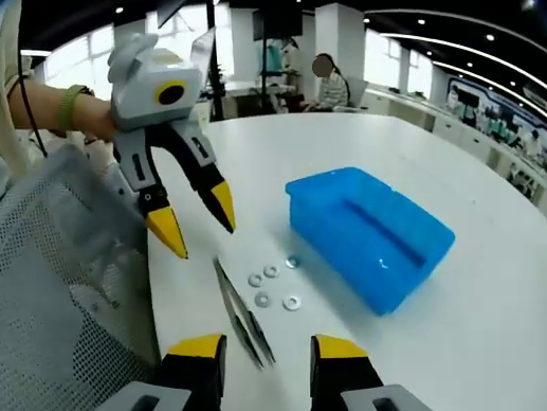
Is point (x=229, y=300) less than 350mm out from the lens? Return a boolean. True
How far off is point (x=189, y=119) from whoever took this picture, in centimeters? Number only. 20.7
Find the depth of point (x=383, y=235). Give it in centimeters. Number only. 25.0
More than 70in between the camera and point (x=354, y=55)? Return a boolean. True
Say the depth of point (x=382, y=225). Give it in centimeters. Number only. 26.2
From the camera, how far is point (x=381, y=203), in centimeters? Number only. 26.0
